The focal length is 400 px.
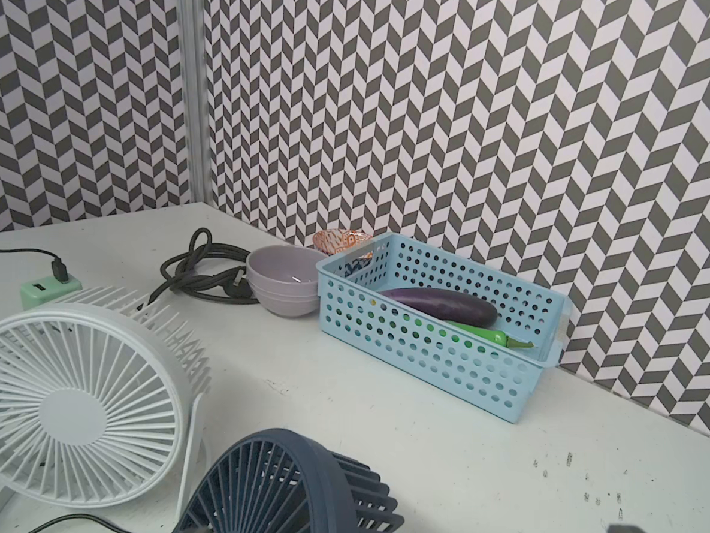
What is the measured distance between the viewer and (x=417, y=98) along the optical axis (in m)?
0.588

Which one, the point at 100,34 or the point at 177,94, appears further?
the point at 177,94

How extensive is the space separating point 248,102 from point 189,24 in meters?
0.183

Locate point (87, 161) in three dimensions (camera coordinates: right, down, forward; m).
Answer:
(-0.469, -0.168, 0.758)

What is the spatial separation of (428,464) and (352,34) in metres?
0.564

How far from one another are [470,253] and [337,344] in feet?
0.778

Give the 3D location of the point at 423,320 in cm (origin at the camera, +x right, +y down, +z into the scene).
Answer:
(7.7, 5.6, 43.2)

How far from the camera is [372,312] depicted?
18.34 inches

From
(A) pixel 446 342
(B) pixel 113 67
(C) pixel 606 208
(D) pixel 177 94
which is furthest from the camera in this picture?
(D) pixel 177 94

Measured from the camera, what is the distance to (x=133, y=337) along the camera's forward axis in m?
0.244

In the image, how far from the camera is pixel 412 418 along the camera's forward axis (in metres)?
0.403

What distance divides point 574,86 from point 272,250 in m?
0.428

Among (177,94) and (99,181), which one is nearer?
(99,181)

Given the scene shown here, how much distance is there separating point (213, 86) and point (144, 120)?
146 millimetres

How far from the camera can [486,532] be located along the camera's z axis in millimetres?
303

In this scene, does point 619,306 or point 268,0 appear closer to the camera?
point 619,306

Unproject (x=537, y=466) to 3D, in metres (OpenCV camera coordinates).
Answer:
(0.181, 0.183, 0.371)

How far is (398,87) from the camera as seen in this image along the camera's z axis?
60.1 centimetres

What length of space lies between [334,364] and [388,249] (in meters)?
0.229

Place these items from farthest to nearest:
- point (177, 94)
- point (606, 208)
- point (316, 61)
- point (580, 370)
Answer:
point (177, 94)
point (316, 61)
point (580, 370)
point (606, 208)

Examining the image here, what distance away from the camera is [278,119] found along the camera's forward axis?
757mm

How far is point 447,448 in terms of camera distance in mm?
375

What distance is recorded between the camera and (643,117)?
442 mm
